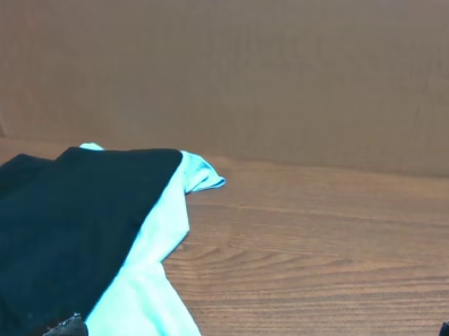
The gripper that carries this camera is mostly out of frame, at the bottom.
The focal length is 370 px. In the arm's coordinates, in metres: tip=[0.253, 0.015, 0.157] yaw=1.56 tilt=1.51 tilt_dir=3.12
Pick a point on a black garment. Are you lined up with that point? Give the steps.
Black garment: pixel (11, 259)
Spot straight below the gripper: below the picture
Offset right in the picture: about -0.207 m
Offset up in the picture: about 0.189 m
Picture right, in the arm's axes = (cos(yaw), sin(yaw)) = (cos(1.56), sin(1.56)) = (0.011, 1.000)
Picture up, in the arm's axes = (-sin(yaw), cos(yaw)) = (-1.000, 0.011)
Move = offset right * picture right + offset up * picture up = -0.207 * (0.011, 1.000) + 0.189 * (-1.000, 0.011) = (-0.191, -0.205) m
Target = tip + move = (0.253, 0.015) + (-0.191, -0.205) = (0.062, -0.190) m
Length of the move = sqrt((-0.191)^2 + (-0.205)^2) = 0.280 m
Lined up (within 0.02 m)? 0.280 >= 0.02, so no
